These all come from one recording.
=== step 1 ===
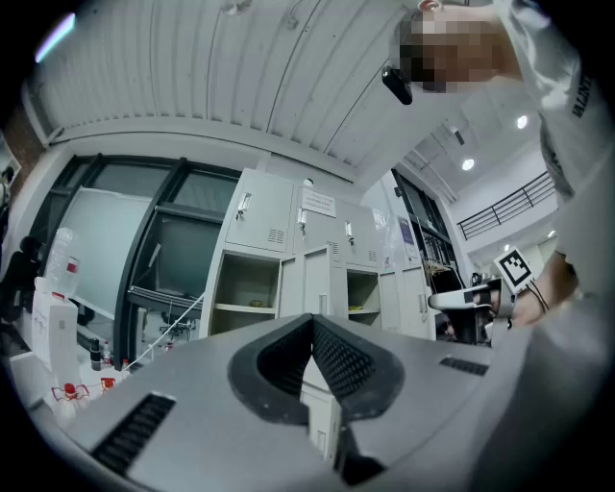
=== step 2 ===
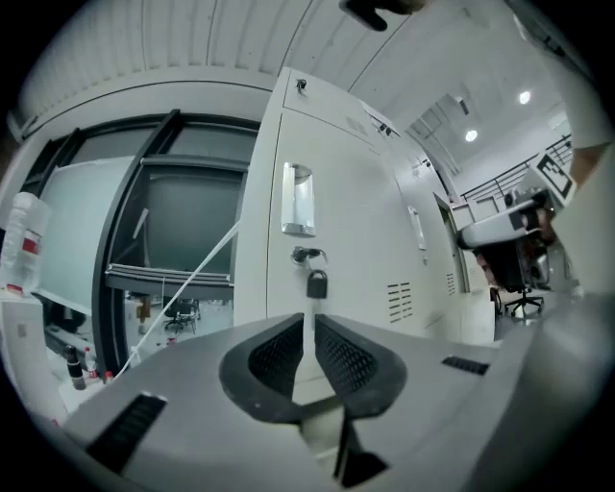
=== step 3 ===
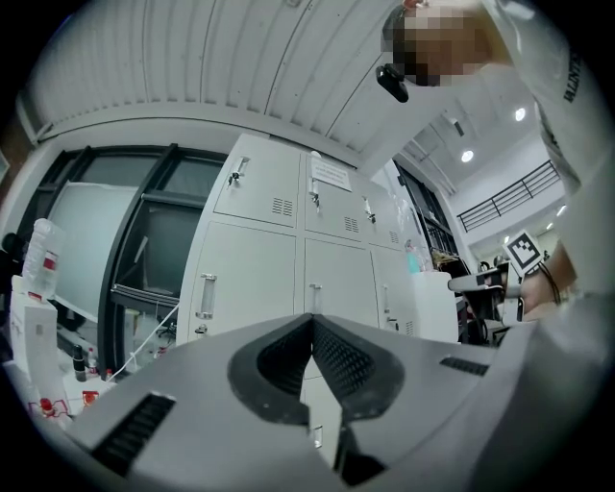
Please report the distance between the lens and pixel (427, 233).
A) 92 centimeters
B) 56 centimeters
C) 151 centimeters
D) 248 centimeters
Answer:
D) 248 centimeters
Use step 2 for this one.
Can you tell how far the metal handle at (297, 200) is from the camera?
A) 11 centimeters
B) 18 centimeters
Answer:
B) 18 centimeters
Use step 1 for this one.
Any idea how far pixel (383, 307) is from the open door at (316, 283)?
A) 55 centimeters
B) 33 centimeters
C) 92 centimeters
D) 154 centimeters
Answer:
A) 55 centimeters
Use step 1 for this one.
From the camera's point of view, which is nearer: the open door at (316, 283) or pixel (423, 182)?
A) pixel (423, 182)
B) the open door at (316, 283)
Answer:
B) the open door at (316, 283)
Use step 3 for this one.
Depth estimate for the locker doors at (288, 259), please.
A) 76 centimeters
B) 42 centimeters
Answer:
B) 42 centimeters
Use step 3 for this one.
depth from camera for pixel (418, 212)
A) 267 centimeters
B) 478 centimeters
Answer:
A) 267 centimeters
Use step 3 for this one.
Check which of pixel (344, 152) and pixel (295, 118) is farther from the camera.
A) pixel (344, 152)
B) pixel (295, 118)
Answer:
A) pixel (344, 152)
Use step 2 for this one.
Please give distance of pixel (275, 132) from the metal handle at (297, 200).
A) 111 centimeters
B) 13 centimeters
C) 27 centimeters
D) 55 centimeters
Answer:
B) 13 centimeters
